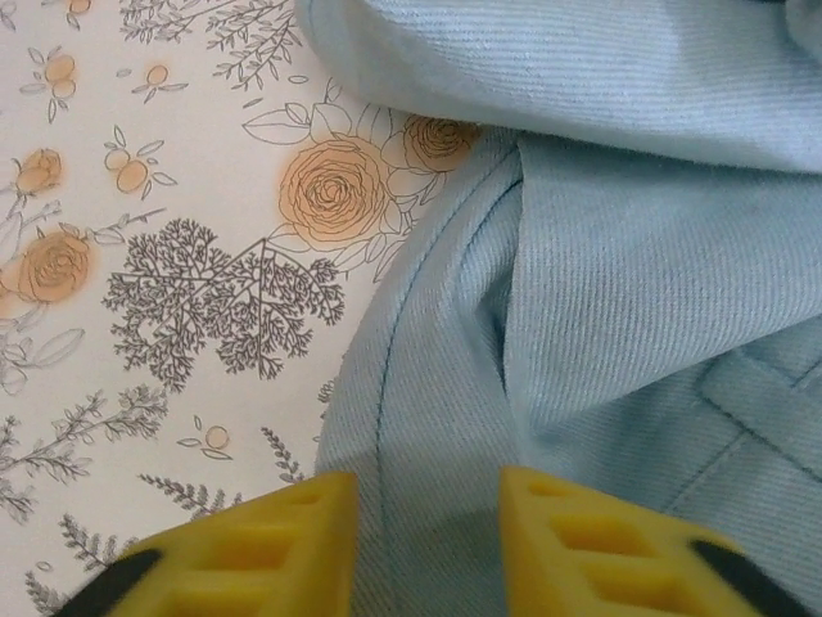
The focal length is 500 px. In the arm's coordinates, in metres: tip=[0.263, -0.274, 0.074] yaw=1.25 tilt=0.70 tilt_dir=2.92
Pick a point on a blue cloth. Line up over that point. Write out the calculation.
Blue cloth: pixel (595, 315)
Going straight down, the gripper lands at: (426, 491)
Error right in the image ≈ 0.036 m
Error up in the image ≈ 0.035 m
Image right, in the arm's axes = (cos(yaw), sin(yaw)) = (cos(1.25), sin(1.25)) = (0.315, 0.949)
Image up, in the arm's axes = (-sin(yaw), cos(yaw)) = (-0.949, 0.315)
Move = error right × image right + error up × image up = 0.036 × (0.315, 0.949) + 0.035 × (-0.949, 0.315) = (-0.022, 0.045) m
Target = tip + move = (0.263, -0.274) + (-0.022, 0.045) = (0.241, -0.229) m
Length of the move = √((-0.022)² + 0.045²) = 0.050 m
Lined up to begin with (within 0.02 m)? 0.050 ≥ 0.02, so no
